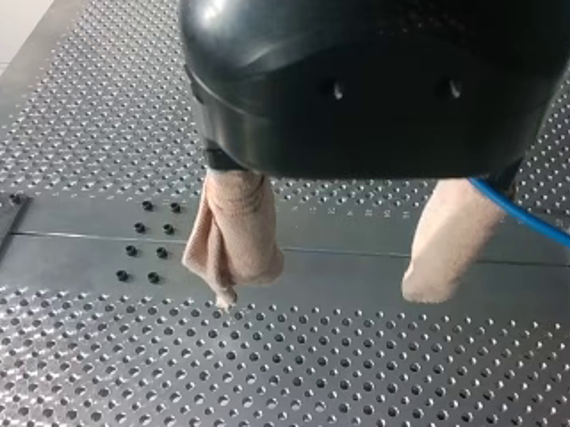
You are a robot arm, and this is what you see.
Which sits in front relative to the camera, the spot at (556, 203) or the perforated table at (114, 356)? the perforated table at (114, 356)
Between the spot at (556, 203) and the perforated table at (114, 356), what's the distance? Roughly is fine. approximately 47 cm
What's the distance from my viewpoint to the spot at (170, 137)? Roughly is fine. approximately 66 cm
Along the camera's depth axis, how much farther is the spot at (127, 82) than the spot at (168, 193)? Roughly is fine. approximately 13 cm
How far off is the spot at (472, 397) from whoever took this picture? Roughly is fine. approximately 44 cm
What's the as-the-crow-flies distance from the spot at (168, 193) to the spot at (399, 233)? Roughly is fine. approximately 26 cm
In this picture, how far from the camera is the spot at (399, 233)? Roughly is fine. approximately 55 cm
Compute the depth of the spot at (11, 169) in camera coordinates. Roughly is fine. approximately 64 cm
